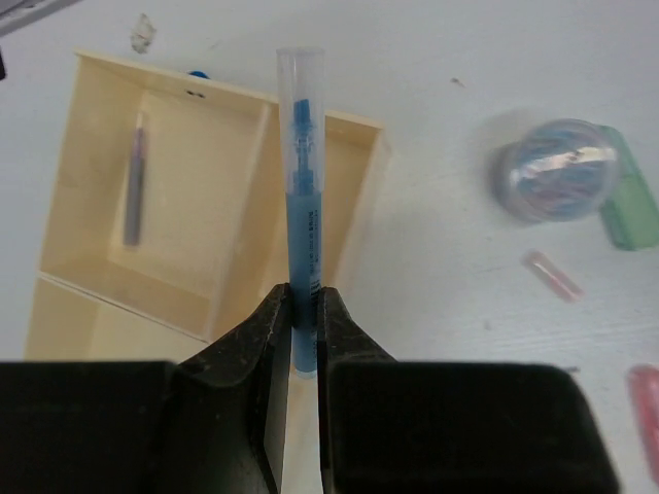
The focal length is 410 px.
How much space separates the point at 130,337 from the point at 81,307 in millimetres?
48

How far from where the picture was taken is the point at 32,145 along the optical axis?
0.383 meters

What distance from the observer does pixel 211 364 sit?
7.8 cm

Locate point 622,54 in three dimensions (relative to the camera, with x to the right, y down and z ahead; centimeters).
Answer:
(19.8, -13.0, 26.3)

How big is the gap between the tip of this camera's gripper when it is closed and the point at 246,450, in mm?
90

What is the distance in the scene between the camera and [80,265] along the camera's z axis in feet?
1.086

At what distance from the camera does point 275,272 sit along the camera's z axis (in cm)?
33.0

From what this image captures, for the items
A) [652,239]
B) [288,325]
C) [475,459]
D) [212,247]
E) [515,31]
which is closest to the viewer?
[475,459]

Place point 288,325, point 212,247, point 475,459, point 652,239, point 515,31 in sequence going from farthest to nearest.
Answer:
1. point 212,247
2. point 515,31
3. point 652,239
4. point 288,325
5. point 475,459

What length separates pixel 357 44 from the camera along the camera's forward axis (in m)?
0.304

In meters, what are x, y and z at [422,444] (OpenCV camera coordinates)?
(0.008, 0.015, 0.030)

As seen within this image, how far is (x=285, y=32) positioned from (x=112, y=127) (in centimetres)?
15.8

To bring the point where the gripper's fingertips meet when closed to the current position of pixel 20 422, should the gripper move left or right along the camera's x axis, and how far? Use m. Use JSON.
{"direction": "left", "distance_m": 0.018}

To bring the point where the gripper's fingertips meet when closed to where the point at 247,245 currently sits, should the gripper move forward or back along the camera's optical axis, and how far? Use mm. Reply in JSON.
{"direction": "forward", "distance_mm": 135}

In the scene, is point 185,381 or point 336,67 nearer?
point 185,381

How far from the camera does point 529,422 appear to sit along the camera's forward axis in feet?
0.102

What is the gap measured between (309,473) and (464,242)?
9.07 inches

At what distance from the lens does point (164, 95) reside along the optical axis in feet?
1.103

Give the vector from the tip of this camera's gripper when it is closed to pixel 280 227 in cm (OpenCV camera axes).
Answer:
(-2.8, -3.5, 17.6)

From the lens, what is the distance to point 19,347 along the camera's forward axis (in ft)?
1.330

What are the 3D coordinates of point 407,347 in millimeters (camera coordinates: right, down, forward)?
(66, 74, 311)

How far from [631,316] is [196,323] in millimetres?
303

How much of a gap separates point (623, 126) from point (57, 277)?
1.358 ft

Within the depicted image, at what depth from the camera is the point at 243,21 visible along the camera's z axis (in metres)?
0.324

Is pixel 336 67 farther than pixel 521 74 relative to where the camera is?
Yes

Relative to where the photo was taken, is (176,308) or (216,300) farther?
(176,308)

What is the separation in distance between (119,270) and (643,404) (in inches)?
16.19
